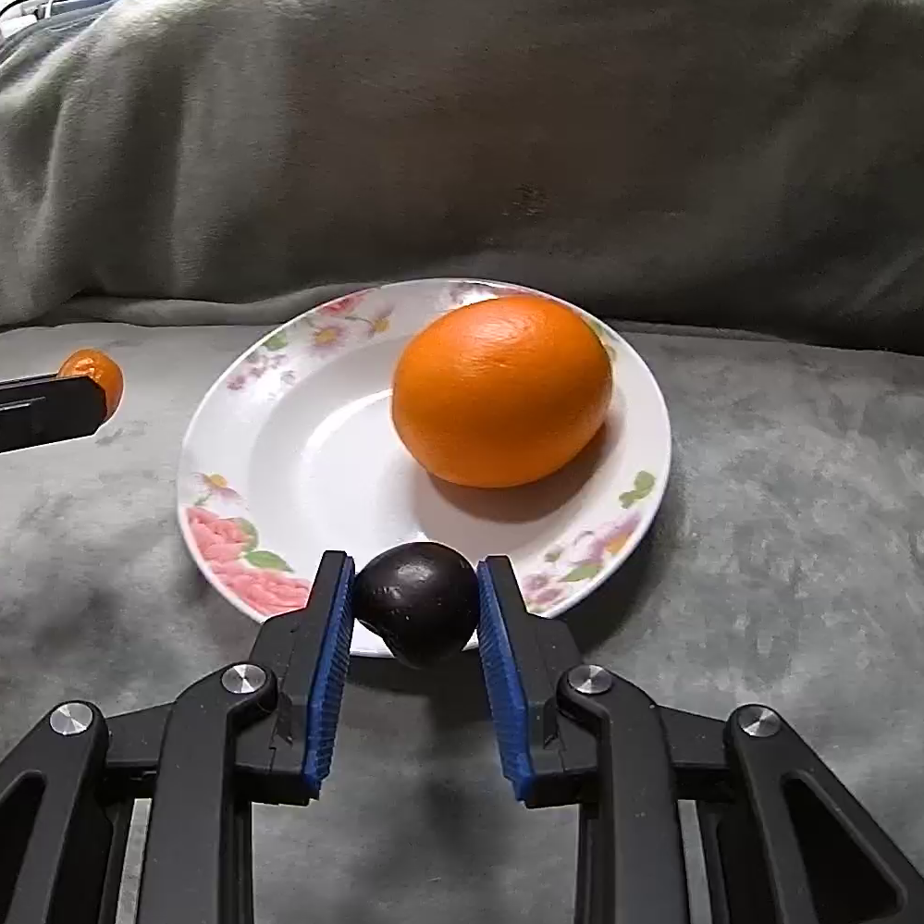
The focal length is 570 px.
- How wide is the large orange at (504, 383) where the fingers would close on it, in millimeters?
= 73
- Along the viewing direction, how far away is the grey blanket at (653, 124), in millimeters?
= 198
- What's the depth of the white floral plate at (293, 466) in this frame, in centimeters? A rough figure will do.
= 22
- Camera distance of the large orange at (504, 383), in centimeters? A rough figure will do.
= 17
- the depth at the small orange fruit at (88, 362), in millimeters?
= 162
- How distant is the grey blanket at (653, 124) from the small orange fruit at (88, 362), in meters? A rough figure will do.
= 0.23
